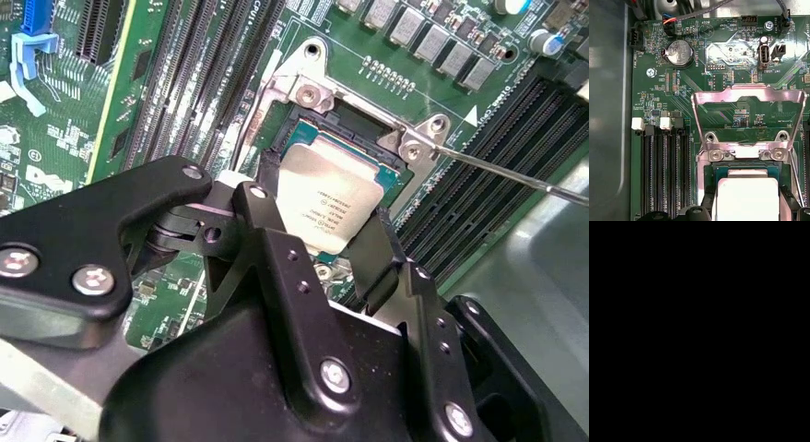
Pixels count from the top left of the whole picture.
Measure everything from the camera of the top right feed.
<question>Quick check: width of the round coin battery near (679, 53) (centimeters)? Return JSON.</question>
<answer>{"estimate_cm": 2.1}</answer>
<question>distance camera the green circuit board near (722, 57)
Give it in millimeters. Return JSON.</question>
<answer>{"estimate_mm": 169}</answer>
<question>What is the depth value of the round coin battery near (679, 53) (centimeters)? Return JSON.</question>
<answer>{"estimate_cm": 16.3}</answer>
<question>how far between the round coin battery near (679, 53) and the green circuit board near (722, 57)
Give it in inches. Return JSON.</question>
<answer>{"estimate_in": 1.3}</answer>
